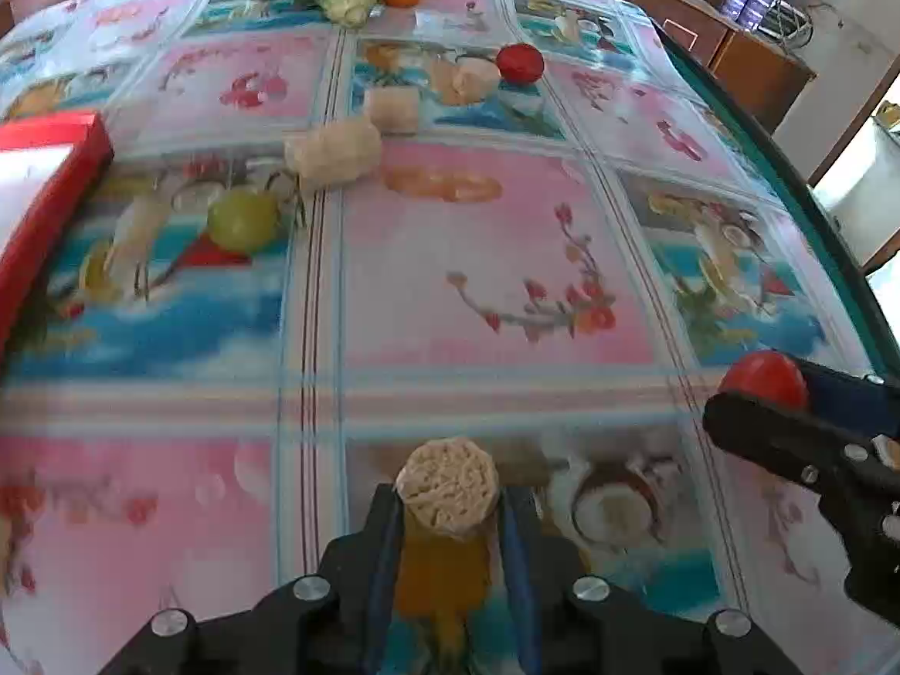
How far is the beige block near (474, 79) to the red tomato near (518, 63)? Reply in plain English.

From the beige block near (474, 79) to the red tomato near (518, 63) it is 4cm.

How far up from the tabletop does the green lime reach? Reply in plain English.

In this pose, the height of the green lime is 2cm.

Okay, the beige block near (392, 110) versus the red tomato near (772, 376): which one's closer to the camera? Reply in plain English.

Of the beige block near (392, 110) and the red tomato near (772, 376), the camera is closer to the red tomato.

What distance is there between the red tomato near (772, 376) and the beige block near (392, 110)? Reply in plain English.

The red tomato near (772, 376) and the beige block near (392, 110) are 19cm apart.

